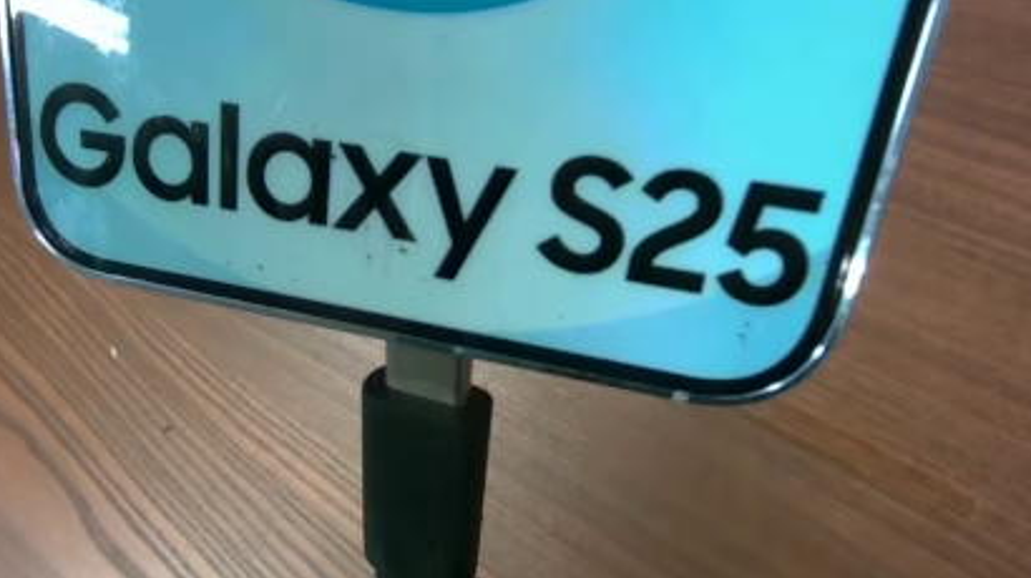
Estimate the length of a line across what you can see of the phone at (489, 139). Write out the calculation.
Real span ≈ 7.2 cm
Endpoints: (13, 139), (901, 139)
Apparent span = 901 - 13 = 888 px
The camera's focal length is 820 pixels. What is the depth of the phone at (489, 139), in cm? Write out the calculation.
Distance from the camera = focal length * real span / apparent span = 820 * 7.2 / 888 = 6.6 cm
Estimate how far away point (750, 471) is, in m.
0.34
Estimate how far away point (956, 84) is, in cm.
35.8
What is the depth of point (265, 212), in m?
0.07
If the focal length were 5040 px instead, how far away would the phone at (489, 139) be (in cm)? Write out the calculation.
Distance from the camera = focal length * real span / apparent span = 5040 * 7.2 / 888 = 40.9 cm
